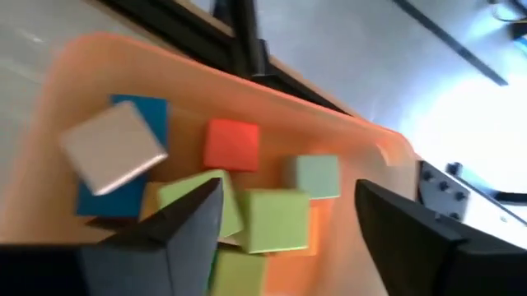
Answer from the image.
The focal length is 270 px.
[request] Scanning this photo from top to bottom, which of the red block near (233, 136) or the green block near (275, 209) do you reach last?
[reply] The green block.
[request] Suppose a haze effect is added that grows stronger toward the top of the picture; which of the yellow-green block near (239, 280) or the red block near (233, 136) looks hazier?
[reply] The red block.
